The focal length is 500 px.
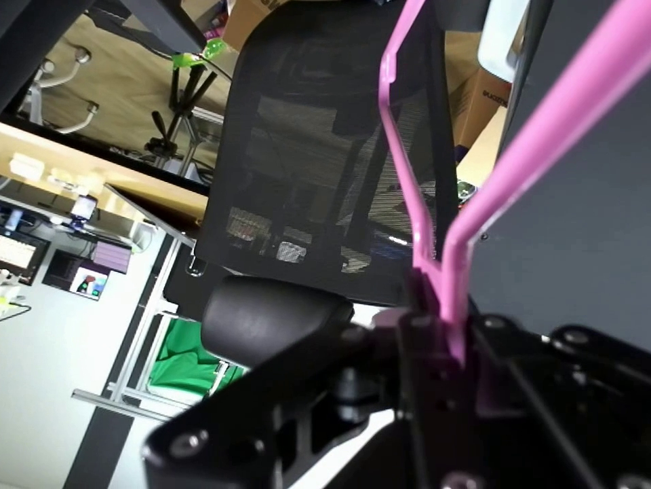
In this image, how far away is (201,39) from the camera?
900 millimetres

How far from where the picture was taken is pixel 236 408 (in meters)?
0.095

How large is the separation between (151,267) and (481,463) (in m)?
4.236

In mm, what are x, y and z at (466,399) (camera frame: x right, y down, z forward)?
(26, 29, 91)

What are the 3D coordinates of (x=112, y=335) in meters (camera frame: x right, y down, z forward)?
(-1.675, 0.719, 3.966)

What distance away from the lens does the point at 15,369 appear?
3.904m

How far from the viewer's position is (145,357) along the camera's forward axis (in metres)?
3.090

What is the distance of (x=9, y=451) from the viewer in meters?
3.823

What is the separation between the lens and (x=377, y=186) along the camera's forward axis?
78.5 centimetres

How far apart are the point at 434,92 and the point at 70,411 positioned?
4102 mm

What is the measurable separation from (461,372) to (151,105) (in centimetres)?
328.3

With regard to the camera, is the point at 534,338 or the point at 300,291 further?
the point at 300,291

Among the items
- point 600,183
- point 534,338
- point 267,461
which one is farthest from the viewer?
point 600,183

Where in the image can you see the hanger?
(528,164)

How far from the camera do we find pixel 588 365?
11.2 cm

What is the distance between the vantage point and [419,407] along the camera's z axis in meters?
0.088

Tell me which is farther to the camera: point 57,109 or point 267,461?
point 57,109

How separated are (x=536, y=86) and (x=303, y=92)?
1.351 ft
